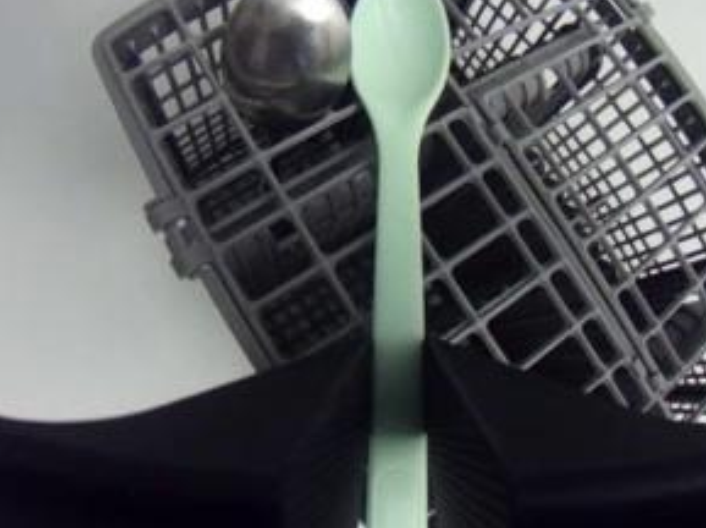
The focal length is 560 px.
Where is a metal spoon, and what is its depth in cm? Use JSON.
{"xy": [287, 37], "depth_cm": 10.4}
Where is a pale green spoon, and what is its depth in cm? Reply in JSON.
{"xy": [394, 62], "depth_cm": 12.1}
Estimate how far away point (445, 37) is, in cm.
12.3
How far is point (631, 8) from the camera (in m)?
0.155
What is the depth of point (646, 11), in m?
0.155
